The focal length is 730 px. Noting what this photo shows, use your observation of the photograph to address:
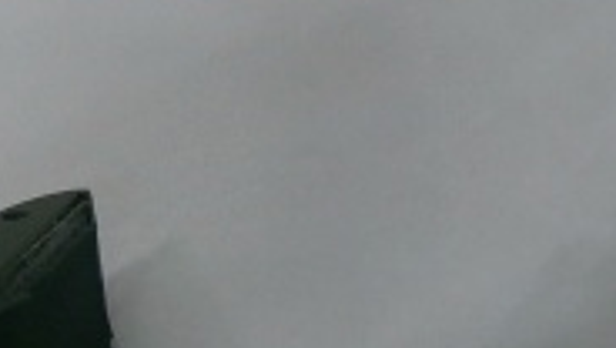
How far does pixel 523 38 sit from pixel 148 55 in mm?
65

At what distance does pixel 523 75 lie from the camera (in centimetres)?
12.5

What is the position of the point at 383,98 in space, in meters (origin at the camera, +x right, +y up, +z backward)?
(0.013, 0.012, -0.123)

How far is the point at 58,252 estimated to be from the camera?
8.0 cm

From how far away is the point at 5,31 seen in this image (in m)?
0.13

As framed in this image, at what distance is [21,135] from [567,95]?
0.09m

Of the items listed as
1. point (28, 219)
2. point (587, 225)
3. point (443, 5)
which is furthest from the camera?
point (443, 5)

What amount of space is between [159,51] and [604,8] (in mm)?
80

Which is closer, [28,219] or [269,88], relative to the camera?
[28,219]

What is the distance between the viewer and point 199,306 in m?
0.11

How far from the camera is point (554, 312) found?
0.10 meters

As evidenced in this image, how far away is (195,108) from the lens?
12.3 cm

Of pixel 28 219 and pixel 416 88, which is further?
pixel 416 88

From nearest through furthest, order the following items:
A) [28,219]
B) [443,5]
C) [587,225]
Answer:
[28,219]
[587,225]
[443,5]

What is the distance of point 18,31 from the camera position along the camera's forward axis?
0.433 ft

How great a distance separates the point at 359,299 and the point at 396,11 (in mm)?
55

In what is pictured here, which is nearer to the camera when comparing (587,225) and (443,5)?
(587,225)

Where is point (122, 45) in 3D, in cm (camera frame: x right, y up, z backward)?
(-3.2, 2.2, -13.0)

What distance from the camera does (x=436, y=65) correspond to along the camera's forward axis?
0.414ft

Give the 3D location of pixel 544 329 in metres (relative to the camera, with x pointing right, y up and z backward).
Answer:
(0.034, -0.023, -0.102)

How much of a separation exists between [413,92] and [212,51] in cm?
3.5

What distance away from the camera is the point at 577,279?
0.347 ft
